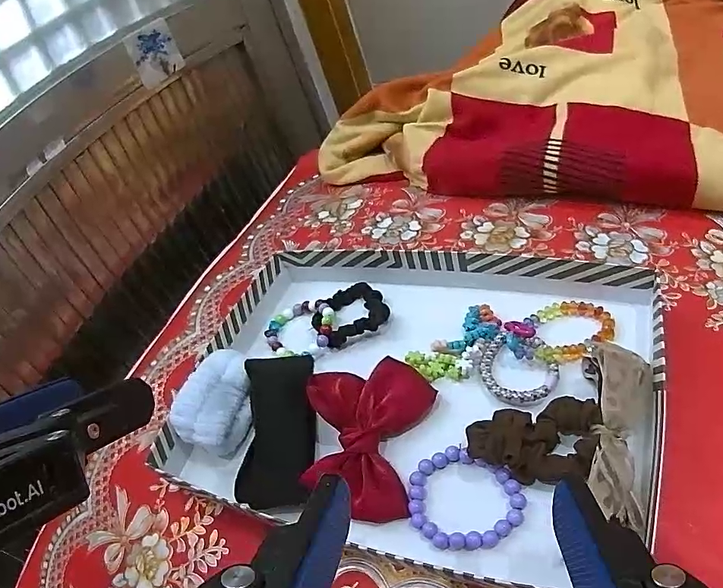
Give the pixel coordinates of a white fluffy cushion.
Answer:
[213, 406]

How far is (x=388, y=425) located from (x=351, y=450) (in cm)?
2.9

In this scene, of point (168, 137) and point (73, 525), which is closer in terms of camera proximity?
point (73, 525)

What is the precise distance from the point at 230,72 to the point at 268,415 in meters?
0.580

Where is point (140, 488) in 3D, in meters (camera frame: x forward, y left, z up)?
(0.340, 0.194, -0.153)

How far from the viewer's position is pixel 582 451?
8.83 inches

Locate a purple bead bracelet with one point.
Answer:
[467,501]

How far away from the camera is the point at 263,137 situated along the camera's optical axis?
75.0 cm

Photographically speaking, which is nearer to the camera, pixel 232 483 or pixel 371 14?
pixel 232 483

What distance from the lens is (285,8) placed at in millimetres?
707

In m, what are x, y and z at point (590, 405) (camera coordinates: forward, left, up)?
(0.238, -0.129, -0.062)

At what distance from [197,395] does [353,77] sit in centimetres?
72.9

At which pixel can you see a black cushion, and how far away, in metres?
[277,428], 0.293 metres

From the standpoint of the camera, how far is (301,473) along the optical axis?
0.272 meters

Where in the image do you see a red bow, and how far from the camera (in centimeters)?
[376,436], 28.5 centimeters

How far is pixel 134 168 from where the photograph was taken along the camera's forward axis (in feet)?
1.828

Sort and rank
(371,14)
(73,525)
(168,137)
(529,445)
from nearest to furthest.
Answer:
(529,445), (73,525), (168,137), (371,14)

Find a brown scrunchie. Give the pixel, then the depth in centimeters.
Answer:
(531,440), 24.1 centimeters

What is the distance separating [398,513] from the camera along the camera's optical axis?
25.0 centimetres

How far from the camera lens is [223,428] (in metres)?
0.313

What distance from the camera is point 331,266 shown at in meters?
0.424

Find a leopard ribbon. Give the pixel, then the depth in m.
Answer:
[619,428], 0.219 m

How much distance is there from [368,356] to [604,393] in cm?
18.0
